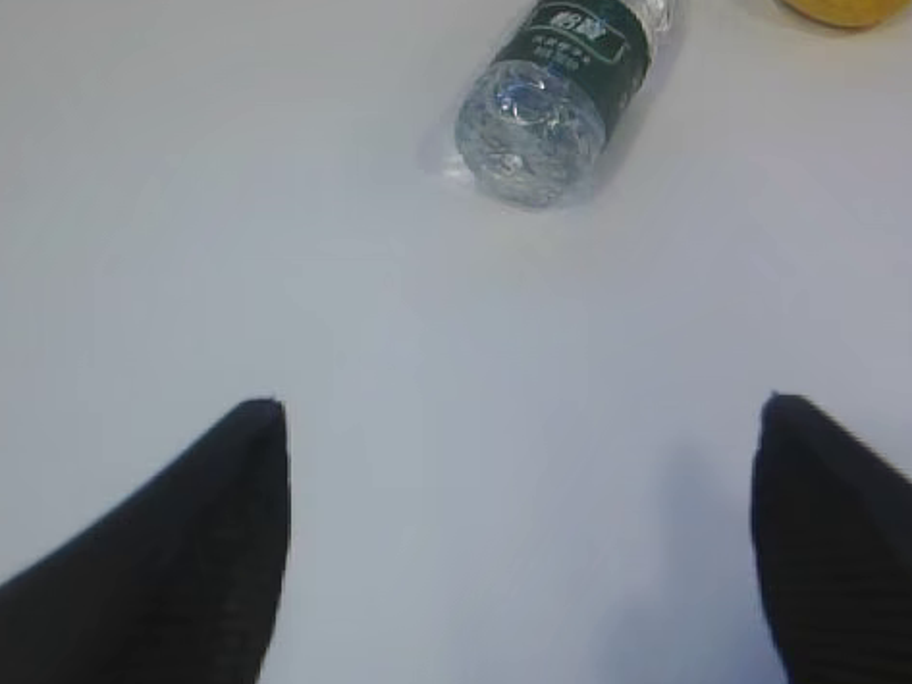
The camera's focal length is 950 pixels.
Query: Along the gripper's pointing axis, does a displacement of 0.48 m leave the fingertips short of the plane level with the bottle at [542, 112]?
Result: no
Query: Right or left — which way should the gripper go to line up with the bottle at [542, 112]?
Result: right
